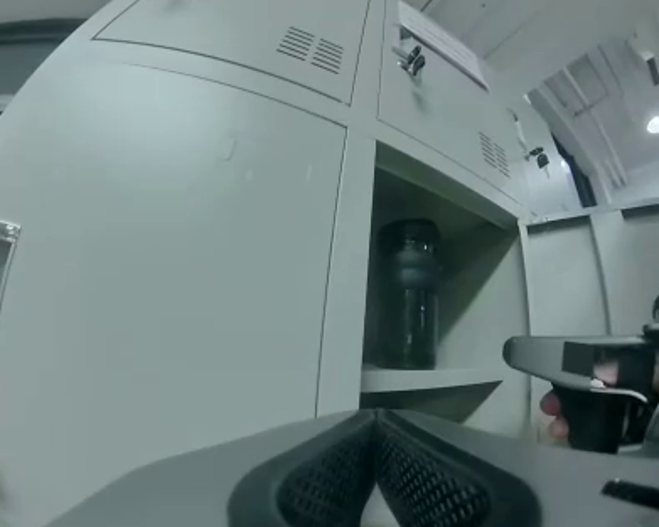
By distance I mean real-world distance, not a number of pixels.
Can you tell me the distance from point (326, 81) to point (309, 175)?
0.400 ft

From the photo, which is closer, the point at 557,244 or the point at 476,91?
the point at 557,244

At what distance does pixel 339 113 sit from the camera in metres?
0.225

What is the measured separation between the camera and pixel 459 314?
1.329ft

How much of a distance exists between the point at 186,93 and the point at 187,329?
0.176 metres

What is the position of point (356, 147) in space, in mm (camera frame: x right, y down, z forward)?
(22, -105, 220)

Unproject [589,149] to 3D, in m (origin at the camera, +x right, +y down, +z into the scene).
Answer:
(5.416, -2.701, 3.590)

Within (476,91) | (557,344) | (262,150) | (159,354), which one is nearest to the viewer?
(557,344)

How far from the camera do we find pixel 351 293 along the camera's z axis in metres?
0.180

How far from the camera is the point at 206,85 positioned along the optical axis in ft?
0.601

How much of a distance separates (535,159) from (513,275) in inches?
12.27

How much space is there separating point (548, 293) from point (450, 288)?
0.187m

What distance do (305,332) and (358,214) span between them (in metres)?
0.099

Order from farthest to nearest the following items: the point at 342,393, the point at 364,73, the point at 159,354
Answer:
1. the point at 364,73
2. the point at 342,393
3. the point at 159,354

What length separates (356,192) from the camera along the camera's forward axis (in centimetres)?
20.6

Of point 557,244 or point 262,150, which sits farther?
point 557,244

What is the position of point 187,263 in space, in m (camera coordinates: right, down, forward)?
(-0.085, -0.001, 0.148)

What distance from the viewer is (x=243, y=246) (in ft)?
0.533

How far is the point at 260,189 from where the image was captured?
17.7 centimetres

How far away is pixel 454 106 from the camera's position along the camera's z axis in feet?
1.056

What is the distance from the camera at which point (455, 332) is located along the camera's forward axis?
0.402m

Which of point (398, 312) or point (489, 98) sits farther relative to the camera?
point (489, 98)

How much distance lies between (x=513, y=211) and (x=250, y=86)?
1.171 ft
